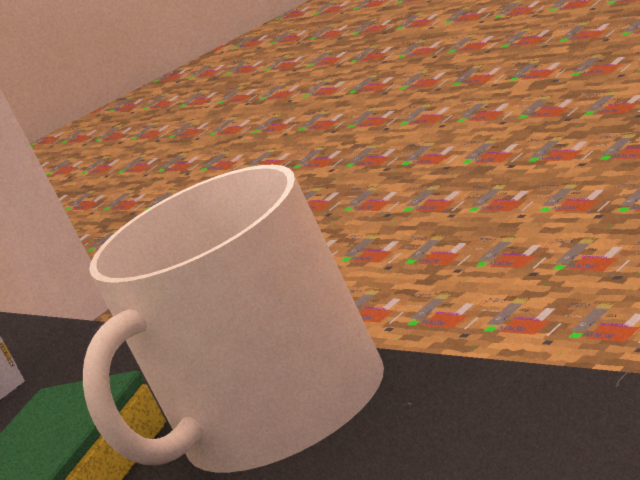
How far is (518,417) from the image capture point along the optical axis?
2.067 feet

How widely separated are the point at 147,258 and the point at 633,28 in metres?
2.513

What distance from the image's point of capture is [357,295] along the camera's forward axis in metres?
2.579

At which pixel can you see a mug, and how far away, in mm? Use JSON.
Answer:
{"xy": [230, 325], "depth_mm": 658}

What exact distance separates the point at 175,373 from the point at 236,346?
29 mm

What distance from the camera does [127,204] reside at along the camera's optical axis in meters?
3.472

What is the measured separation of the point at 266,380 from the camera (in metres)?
0.667

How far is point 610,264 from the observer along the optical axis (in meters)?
2.315

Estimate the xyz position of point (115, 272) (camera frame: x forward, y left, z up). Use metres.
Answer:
(0.709, 0.082, -0.013)

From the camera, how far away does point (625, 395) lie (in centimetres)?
61.2

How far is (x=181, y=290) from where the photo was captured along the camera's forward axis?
0.653 metres

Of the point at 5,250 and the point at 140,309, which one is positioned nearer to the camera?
the point at 140,309

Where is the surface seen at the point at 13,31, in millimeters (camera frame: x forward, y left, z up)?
(4187, 728, 495)

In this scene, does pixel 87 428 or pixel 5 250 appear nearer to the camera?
pixel 87 428

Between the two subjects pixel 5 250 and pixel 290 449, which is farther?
pixel 5 250

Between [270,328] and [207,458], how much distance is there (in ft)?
0.213

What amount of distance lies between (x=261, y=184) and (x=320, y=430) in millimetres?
107

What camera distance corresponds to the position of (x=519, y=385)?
65.1 cm
